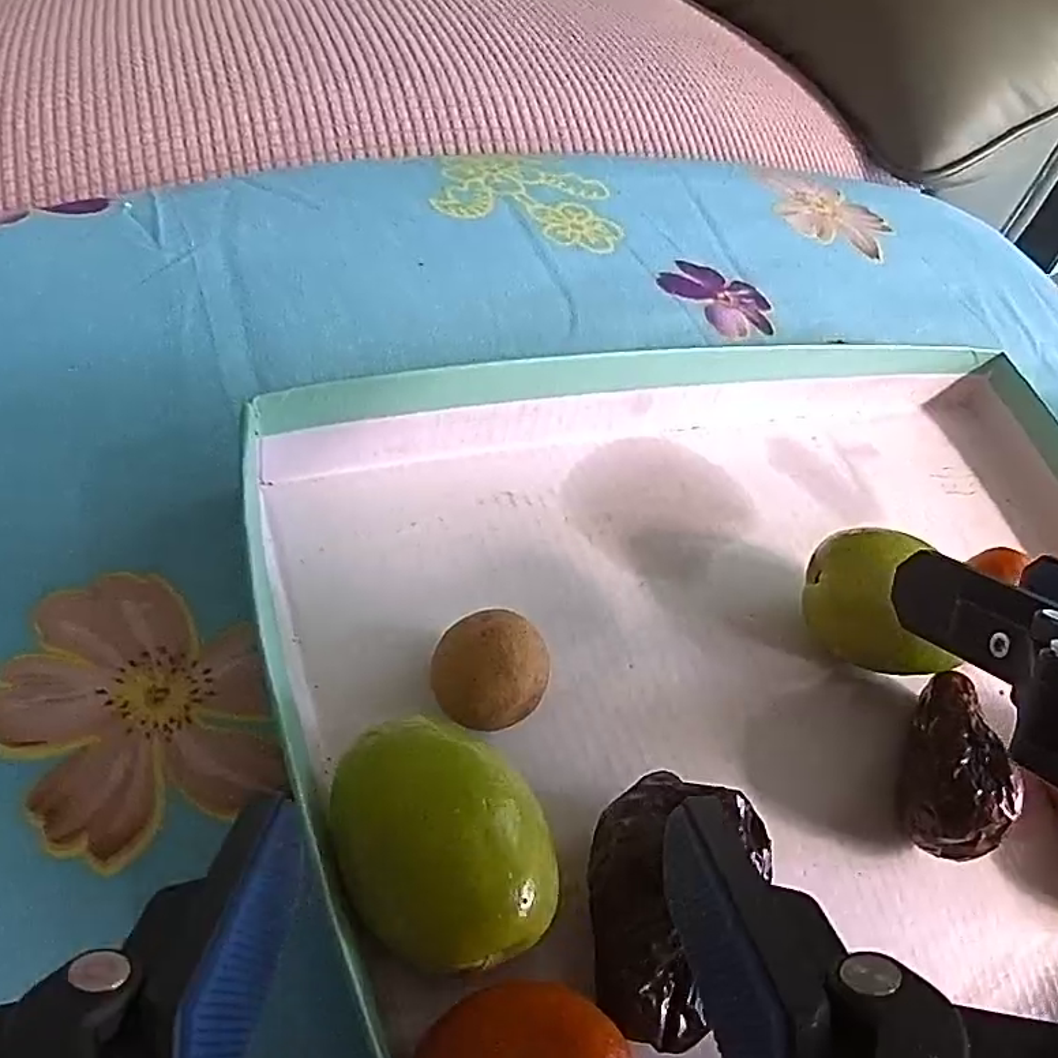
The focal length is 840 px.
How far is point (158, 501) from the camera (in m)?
0.209
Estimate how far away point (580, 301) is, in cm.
28.3
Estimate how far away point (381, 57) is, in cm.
37.2
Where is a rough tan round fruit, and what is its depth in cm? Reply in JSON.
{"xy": [488, 668], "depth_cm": 17.4}
